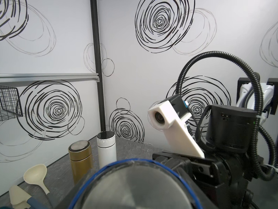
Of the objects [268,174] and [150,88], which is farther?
[150,88]

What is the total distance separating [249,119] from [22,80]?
0.709 m

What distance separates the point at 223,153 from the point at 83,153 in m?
0.337

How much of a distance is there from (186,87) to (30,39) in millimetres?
773

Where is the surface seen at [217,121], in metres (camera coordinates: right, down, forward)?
(0.125, 0.026, 0.190)

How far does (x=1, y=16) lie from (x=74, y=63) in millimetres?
308

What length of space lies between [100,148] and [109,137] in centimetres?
4.5

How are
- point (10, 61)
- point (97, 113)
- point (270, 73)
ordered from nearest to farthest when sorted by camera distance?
point (10, 61)
point (270, 73)
point (97, 113)

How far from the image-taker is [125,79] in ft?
2.604

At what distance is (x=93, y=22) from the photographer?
78.1cm

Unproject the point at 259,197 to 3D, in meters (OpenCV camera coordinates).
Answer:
(0.443, 0.318, 0.435)

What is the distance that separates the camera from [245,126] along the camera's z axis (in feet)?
0.540

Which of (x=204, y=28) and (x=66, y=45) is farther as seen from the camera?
(x=66, y=45)

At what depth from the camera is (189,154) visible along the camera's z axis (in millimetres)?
162

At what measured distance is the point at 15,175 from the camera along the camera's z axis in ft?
1.617

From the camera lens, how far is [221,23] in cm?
53.3

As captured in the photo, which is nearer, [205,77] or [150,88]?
[205,77]

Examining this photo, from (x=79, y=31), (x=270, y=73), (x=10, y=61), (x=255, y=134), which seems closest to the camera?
(x=255, y=134)

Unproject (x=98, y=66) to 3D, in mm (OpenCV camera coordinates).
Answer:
(-297, -258, 843)

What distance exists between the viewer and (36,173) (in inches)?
19.42

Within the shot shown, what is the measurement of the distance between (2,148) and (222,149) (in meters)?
0.744

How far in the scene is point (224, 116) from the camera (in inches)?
7.10

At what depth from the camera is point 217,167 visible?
5.09 inches
